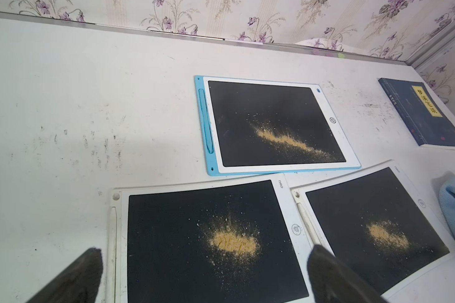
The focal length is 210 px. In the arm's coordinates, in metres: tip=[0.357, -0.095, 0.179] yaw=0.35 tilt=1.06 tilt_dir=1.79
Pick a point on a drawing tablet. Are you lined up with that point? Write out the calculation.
Drawing tablet: pixel (270, 126)
Where the gripper would land if it went straight down: (172, 272)
Error right in the image: about 0.155 m
Error up in the image: about 0.209 m
Image right, in the arm's axes = (cos(yaw), sin(yaw)) = (cos(0.35), sin(0.35)) = (0.939, 0.343)
Image up, in the arm's axes = (-sin(yaw), cos(yaw)) = (-0.343, 0.939)
Move = error right * image right + error up * image up = 0.155 * (0.939, 0.343) + 0.209 * (-0.343, 0.939) = (0.074, 0.249) m
New position = tip + move = (0.357, -0.095) + (0.074, 0.249) = (0.431, 0.154) m
Length of the move = sqrt(0.074^2 + 0.249^2) = 0.260 m
Lined up (within 0.02 m)? 0.260 >= 0.02, so no
